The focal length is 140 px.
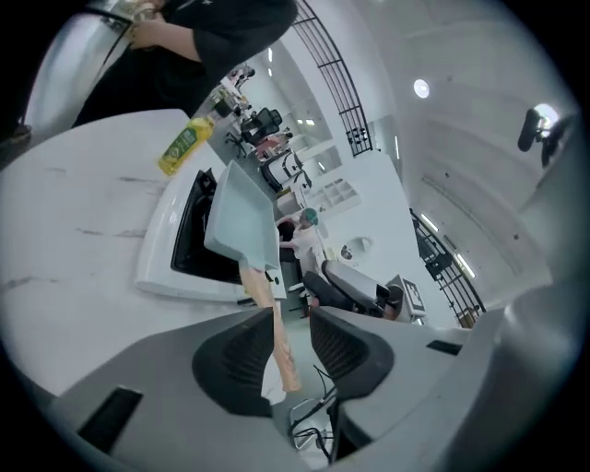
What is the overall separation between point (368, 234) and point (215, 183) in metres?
2.77

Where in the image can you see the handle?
[277, 336]

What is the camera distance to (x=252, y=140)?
7.908 ft

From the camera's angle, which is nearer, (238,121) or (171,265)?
(171,265)

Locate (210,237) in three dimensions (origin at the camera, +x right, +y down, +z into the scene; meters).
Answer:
(-0.108, 0.003, 0.163)

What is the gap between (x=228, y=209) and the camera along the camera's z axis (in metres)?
0.28

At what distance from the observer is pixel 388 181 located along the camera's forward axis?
2.88 meters

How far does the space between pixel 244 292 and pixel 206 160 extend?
1.455 ft

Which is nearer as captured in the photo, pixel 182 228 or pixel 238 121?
pixel 182 228

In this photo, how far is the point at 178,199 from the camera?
0.602 ft

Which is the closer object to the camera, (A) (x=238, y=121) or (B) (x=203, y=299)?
(B) (x=203, y=299)

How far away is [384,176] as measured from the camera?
118.07 inches

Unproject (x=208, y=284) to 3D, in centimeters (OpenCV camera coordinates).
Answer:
(-12.9, 7.4, 18.4)

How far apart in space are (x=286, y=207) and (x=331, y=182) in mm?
1451

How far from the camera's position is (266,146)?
9.551 ft

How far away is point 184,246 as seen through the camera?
6.69 inches

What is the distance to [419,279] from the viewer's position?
7.184ft

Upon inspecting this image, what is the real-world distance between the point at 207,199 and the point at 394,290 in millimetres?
370
